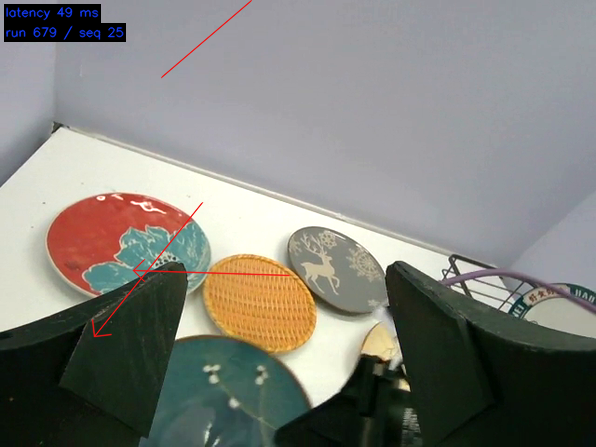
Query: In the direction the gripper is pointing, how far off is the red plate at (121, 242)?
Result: 22.7 cm
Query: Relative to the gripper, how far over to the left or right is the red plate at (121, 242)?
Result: left: 24.7 cm
